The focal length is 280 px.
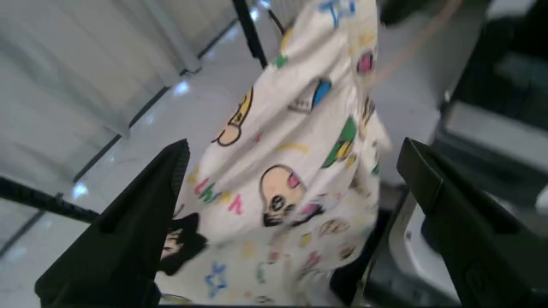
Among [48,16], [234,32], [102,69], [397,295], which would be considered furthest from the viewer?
[234,32]

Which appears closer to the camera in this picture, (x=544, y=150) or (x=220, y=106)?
(x=544, y=150)

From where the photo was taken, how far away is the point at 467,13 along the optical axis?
1.423 metres

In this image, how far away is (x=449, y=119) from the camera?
0.399 m

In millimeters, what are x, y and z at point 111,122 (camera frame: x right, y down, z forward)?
(-838, -172, 1447)

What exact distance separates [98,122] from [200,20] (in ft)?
2.652

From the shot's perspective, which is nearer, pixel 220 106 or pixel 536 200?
pixel 536 200

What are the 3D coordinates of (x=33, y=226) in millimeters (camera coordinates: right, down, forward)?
(-1216, 361, 1408)

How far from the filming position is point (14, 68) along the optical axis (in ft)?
3.590

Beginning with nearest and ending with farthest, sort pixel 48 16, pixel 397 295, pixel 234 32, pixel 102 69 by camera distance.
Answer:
pixel 397 295 < pixel 48 16 < pixel 102 69 < pixel 234 32

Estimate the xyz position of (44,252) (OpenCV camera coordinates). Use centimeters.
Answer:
(-108.9, 46.6, 132.3)

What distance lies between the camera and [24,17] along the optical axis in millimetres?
1048

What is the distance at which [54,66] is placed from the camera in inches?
46.87

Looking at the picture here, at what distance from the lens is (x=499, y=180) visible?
1.242ft

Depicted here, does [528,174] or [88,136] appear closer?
[528,174]

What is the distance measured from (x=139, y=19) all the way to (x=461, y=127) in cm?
144.6

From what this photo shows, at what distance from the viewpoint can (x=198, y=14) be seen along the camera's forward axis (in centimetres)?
158.7

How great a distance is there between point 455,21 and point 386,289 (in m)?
1.586

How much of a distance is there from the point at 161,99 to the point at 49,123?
21.67 inches

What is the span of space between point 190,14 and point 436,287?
1.673 meters

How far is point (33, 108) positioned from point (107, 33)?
461mm

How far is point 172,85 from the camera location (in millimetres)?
1607

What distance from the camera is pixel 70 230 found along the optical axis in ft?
4.440
